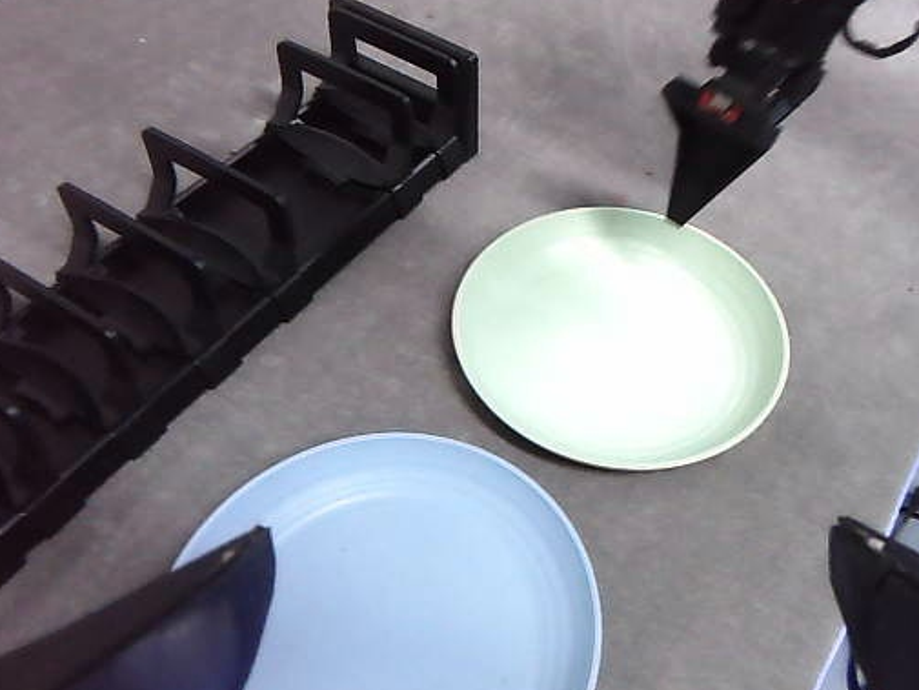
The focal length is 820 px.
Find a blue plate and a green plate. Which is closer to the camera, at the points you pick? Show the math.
Blue plate: pixel (421, 683), depth ≈ 38.1 cm
Green plate: pixel (616, 332), depth ≈ 51.2 cm
Comparison: 38.1 < 51.2
Closer to the camera: blue plate
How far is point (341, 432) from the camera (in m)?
0.46
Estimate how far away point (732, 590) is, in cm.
42.3
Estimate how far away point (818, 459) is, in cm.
47.3
